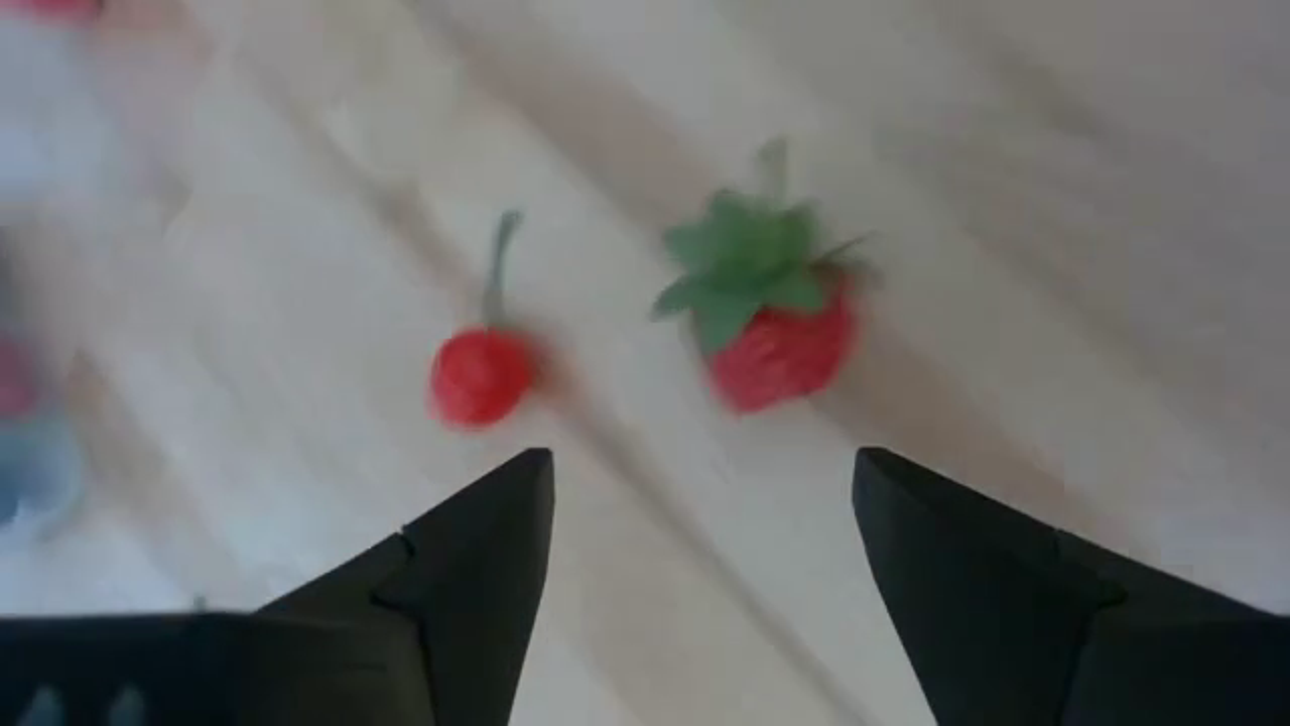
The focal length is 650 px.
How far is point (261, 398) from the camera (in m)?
0.216
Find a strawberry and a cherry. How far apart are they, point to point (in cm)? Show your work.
Strawberry: pixel (777, 343), depth ~ 13.0 cm
Cherry: pixel (484, 378), depth ~ 15.4 cm
Difference across the image ~ 6.5 cm
Depth difference = 15.4 - 13.0 = 2.4 cm
Total distance = sqrt(difference across the image**2 + depth difference**2) = sqrt(6.5**2 + 2.4**2) = 6.9 cm
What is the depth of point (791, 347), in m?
0.130
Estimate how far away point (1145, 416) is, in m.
0.117
